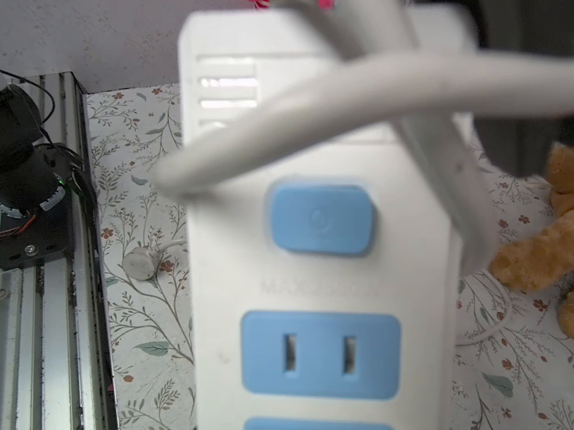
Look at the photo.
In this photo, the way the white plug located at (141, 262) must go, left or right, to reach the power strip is right.
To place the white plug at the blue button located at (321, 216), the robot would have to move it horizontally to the right in the image.
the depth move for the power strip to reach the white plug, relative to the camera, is farther
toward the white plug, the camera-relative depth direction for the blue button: farther
